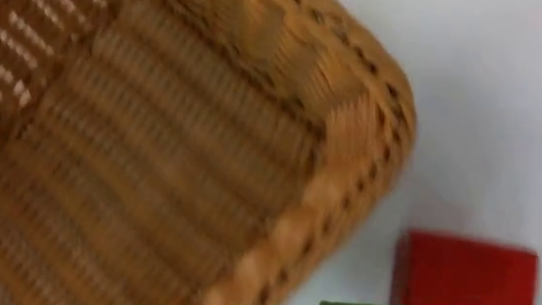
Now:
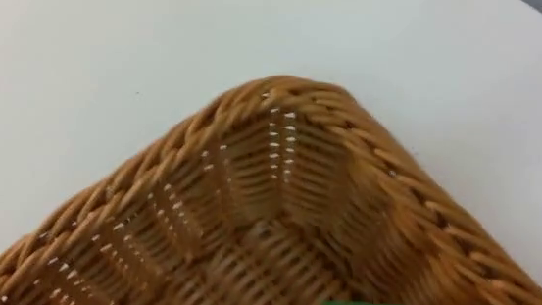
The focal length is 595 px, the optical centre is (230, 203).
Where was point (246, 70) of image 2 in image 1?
out of view
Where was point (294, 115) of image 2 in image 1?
out of view
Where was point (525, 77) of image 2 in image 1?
out of view
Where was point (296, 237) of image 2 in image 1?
[161, 5]
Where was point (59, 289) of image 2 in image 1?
out of view
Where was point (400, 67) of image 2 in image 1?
out of view
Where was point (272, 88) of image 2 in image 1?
out of view
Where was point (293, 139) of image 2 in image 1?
out of view
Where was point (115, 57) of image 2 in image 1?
out of view
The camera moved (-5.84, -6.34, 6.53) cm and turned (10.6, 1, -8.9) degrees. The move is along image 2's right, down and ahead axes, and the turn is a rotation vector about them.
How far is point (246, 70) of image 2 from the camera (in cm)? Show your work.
Match in image 1: out of view, so can't triangulate
Estimated depth ≈ 30.3 cm
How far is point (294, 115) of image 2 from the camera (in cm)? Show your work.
Match in image 1: out of view, so can't triangulate
Estimated depth ≈ 22.1 cm
